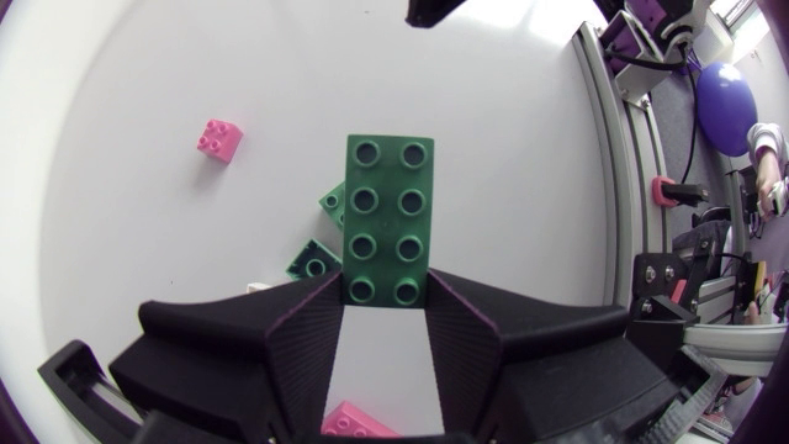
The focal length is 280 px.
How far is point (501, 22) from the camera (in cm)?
25.8
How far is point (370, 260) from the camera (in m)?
0.095
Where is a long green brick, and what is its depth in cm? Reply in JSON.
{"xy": [388, 222], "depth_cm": 9.5}
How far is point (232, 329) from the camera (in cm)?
3.7
